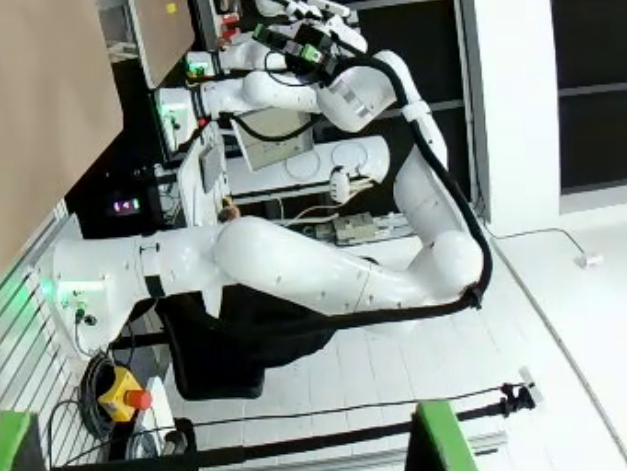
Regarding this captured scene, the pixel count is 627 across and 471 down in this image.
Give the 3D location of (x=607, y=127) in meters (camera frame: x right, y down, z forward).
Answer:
(2.360, -0.843, 4.932)

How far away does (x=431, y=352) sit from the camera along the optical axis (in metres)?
3.895

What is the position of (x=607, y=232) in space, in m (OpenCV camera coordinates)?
(2.260, -0.022, 4.781)

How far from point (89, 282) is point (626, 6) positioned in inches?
189.58

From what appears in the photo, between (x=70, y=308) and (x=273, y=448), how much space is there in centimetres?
44.8

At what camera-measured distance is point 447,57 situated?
191.37 inches

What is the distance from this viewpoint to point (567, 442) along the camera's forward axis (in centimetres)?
312.5

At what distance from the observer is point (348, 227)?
510.9 cm

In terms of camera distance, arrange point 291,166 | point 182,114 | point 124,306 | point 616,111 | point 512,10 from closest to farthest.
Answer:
1. point 124,306
2. point 182,114
3. point 291,166
4. point 512,10
5. point 616,111

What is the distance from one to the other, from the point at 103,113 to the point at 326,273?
0.460m

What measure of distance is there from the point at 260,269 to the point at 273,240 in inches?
1.97

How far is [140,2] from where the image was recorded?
76.80 inches

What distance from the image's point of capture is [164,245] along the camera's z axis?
1068mm

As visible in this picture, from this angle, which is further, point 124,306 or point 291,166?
point 291,166

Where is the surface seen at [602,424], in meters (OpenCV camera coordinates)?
(1.535, 0.972, 3.195)

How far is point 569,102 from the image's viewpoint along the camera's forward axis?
4823mm

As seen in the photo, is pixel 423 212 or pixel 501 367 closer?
pixel 423 212

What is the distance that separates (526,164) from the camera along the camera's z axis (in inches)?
193.87

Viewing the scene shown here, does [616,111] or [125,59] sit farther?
[616,111]

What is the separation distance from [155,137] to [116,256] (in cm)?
105.4

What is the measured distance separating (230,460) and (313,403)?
2.880 m

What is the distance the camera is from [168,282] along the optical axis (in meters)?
1.073

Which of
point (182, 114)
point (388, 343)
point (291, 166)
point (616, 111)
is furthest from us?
point (616, 111)
